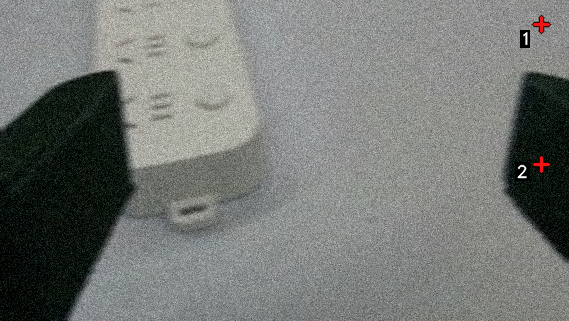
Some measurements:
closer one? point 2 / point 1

point 2

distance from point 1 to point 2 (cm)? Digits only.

22.9

